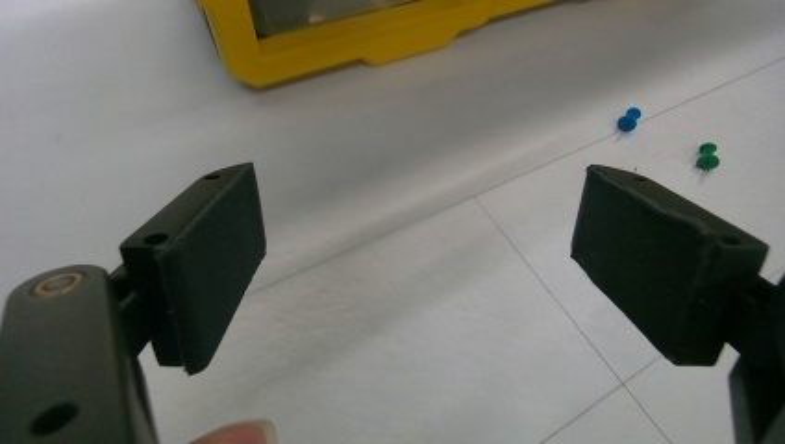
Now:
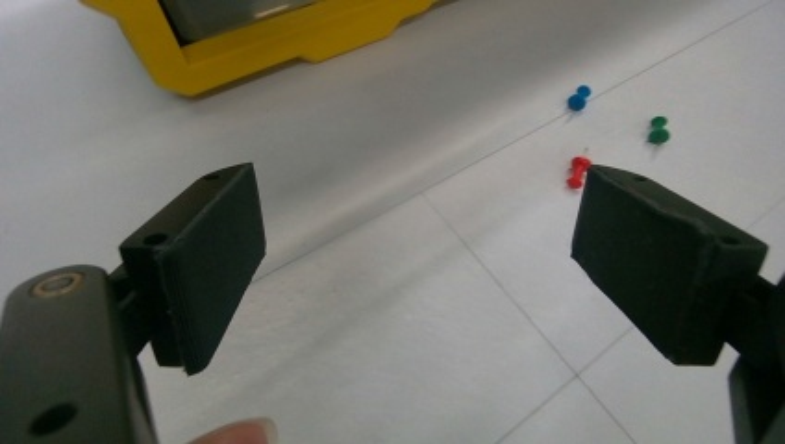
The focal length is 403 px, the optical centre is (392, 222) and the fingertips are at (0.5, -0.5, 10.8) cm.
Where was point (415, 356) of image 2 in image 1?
[465, 351]
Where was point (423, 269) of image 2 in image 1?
[473, 268]
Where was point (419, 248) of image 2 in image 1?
[470, 249]
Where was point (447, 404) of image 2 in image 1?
[495, 400]
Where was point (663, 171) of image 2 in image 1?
[711, 196]
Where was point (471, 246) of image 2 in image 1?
[520, 251]
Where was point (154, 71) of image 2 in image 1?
[231, 59]
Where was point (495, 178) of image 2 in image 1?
[545, 189]
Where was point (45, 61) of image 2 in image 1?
[127, 43]
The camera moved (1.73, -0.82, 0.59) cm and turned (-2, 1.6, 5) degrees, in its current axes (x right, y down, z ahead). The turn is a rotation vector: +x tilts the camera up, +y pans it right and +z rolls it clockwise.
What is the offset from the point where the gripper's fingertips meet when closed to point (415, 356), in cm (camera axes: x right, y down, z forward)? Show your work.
In image 1: (465, 351)
Lens distortion: small
Without the rotation = (465, 351) rotated by (2, -1.6, -5) degrees = (463, 329)
Disparity in x = 463 − 415 = 48 px
Pixels from centre = 463 − 392 = 71 px
Depth = (focal length × move right − pixels from centre × move ahead) ÷ disparity = (403 × 1.73 − 71 × 0.59) ÷ 48 = (697.19 − 41.89) ÷ 48 = 655.3 ÷ 48 = 13.7 cm
Right of the camera = (x − centre x) × depth ÷ focal length = (415 − 392) × 13.7 ÷ 403 = 0.8 cm
Down from the camera = (y − centre y) × depth ÷ focal length = (356 − 222) × 13.7 ÷ 403 = 4.6 cm
Offset = (right, down, depth) − fingertips = (0.8, 4.6, 13.7) − (0.5, -0.5, 10.8) = (0.3, 5.1, 2.9) cm
Between the fingers? no
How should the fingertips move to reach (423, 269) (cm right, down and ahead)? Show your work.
In image 1: (473, 268)
Lens distortion: small
Without the rotation = (473, 268) rotated by (2, -1.6, -5) degrees = (464, 247)
Disparity in x = 464 − 423 = 41 px
Pixels from centre = 464 − 392 = 72 px
Depth = (focal length × move right − pixels from centre × move ahead) ÷ disparity = (403 × 1.73 − 72 × 0.59) ÷ 41 = (697.19 − 42.48) ÷ 41 = 654.71 ÷ 41 = 16.0 cm
Right of the camera = (x − centre x) × depth ÷ focal length = (423 − 392) × 16.0 ÷ 403 = 1.2 cm
Down from the camera = (y − centre y) × depth ÷ focal length = (269 − 222) × 16.0 ÷ 403 = 1.9 cm
Offset = (right, down, depth) − fingertips = (1.2, 1.9, 16.0) − (0.5, -0.5, 10.8) = (0.7, 2.4, 5.2) cm
Between the fingers? no
